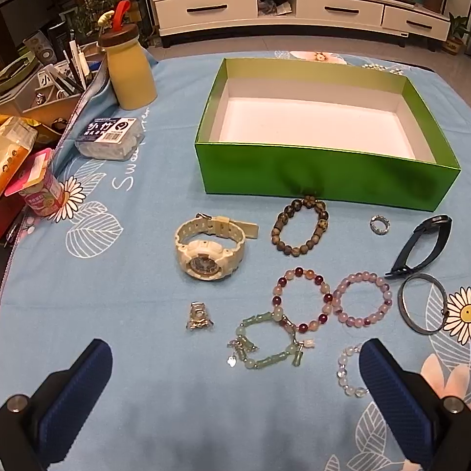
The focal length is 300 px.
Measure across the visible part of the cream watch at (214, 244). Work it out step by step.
Real span ≈ 6.2 cm
Opposite edges: (210, 280), (218, 216)
Span in the image = √((218 - 210)² + (280 - 216)²) = 64 px
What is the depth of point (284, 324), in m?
0.255
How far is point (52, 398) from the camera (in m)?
0.068
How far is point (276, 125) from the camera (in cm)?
38.4
